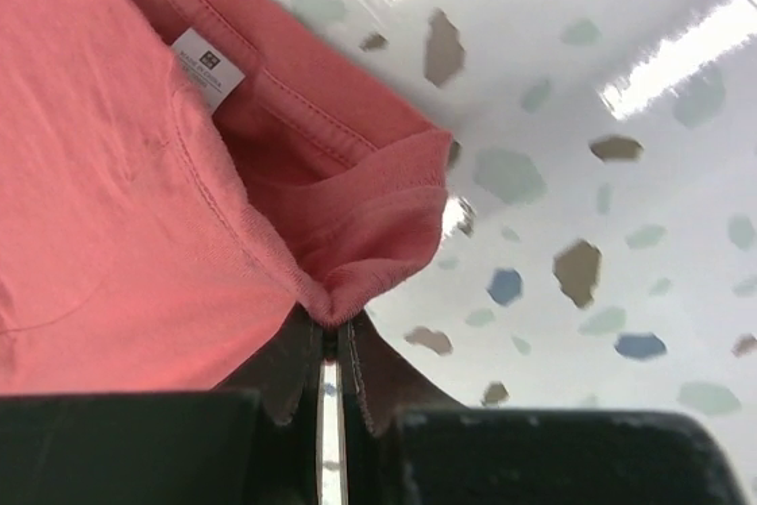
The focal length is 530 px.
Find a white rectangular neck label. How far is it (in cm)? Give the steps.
Pixel: (207, 65)
Opposite edges: (175, 41), (227, 94)
Span in the image = sqrt((227 - 175)**2 + (94 - 41)**2) = 74 px
Physical span ~ 2.7 cm
Depth = focal length * physical span / span in the image = 530 * 2.7 / 74 = 19.3 cm
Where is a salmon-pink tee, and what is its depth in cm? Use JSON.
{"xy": [101, 234], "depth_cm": 23.7}
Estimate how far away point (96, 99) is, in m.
0.210
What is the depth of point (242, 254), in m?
0.195
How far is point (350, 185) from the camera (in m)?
0.175
